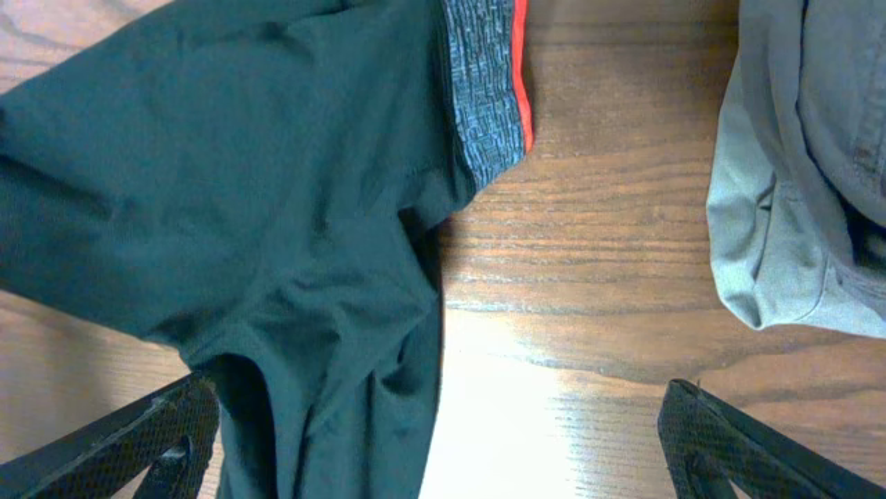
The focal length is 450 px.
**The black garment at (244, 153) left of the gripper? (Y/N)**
Y.

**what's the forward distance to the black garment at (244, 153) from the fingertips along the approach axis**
21.9cm.

